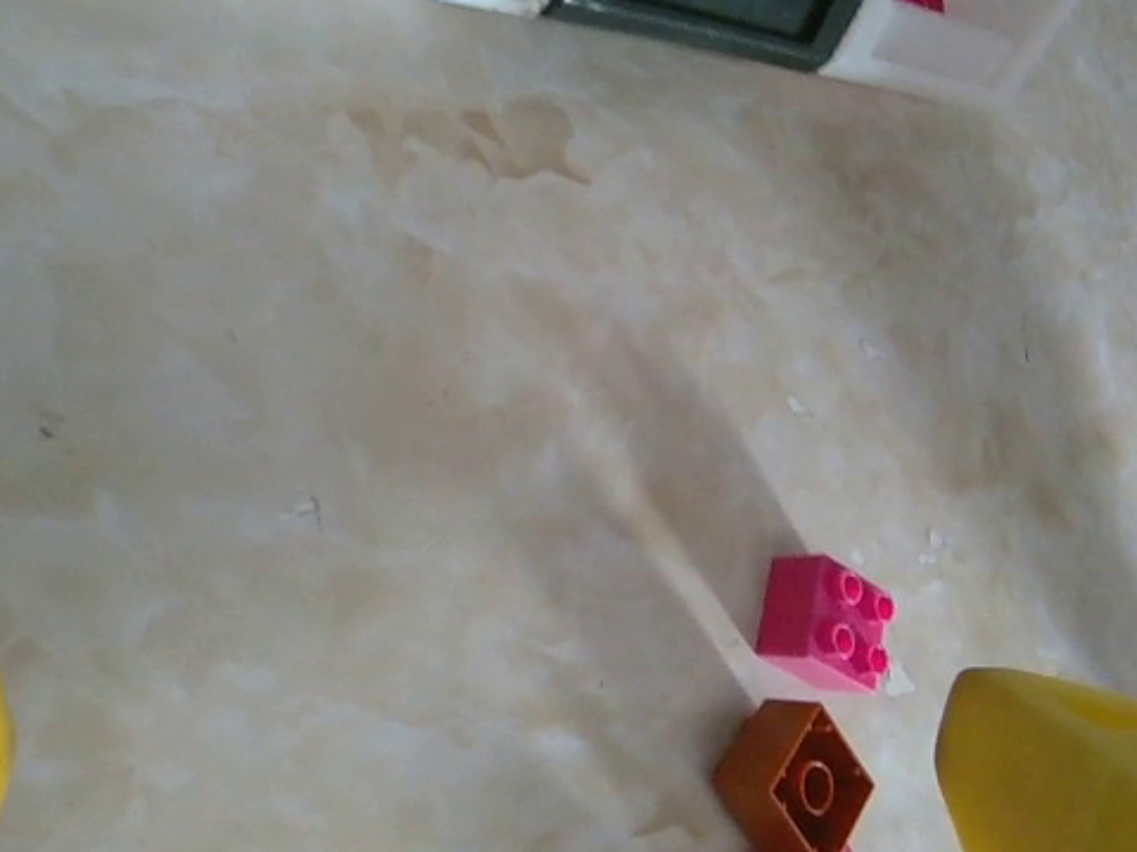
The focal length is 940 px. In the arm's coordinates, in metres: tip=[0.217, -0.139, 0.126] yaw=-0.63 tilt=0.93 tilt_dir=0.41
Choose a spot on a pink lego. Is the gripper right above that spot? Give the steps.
Pink lego: pixel (827, 613)
Going straight down, the gripper lands at: (149, 685)
Gap right in the picture ≈ 0.183 m
Gap up in the picture ≈ 0.020 m
Picture right, in the arm's axes = (cos(yaw), sin(yaw)) = (cos(-0.63), sin(-0.63)) = (0.808, -0.589)
Picture up, in the arm's axes = (-sin(yaw), cos(yaw)) = (0.589, 0.808)
Move = gap right × picture right + gap up × picture up = 0.183 × (0.808, -0.589) + 0.020 × (0.589, 0.808) = (0.160, -0.092) m
New position = tip + move = (0.217, -0.139) + (0.160, -0.092) = (0.377, -0.231) m
Length of the move = √(0.160² + (-0.092)²) = 0.185 m
Lined up (within 0.02 m)? 0.185 ≥ 0.02, so no
